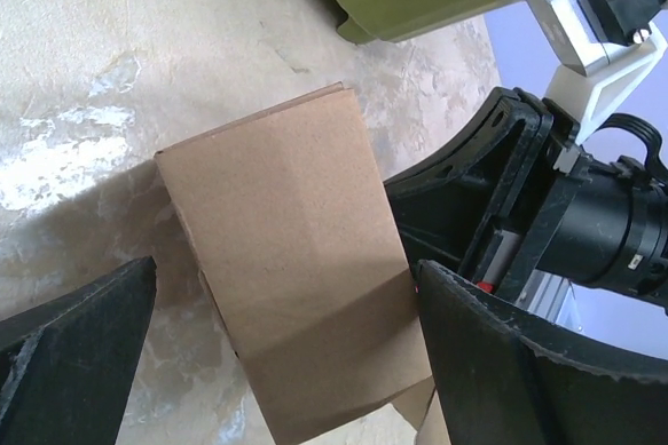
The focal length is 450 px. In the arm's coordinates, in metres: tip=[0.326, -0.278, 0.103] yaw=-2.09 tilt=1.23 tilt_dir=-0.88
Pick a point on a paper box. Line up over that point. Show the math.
Paper box: at (276, 191)
Going straight down, the gripper lands at: (284, 269)
Offset right in the picture ~ -0.019 m
Offset up in the picture ~ 0.020 m
Picture right, in the arm's axes = (cos(yaw), sin(yaw)) = (cos(-2.09), sin(-2.09)) = (-0.496, -0.868)
Picture up, in the arm's axes = (-sin(yaw), cos(yaw)) = (0.868, -0.496)
Move = offset right * picture right + offset up * picture up = -0.019 * (-0.496, -0.868) + 0.020 * (0.868, -0.496) = (0.027, 0.007) m
Goal = tip + move = (0.326, -0.278) + (0.027, 0.007) = (0.353, -0.271) m
Distance to move = sqrt(0.027**2 + 0.007**2) = 0.028 m
Lined up already (within 0.02 m)? 0.028 >= 0.02, so no
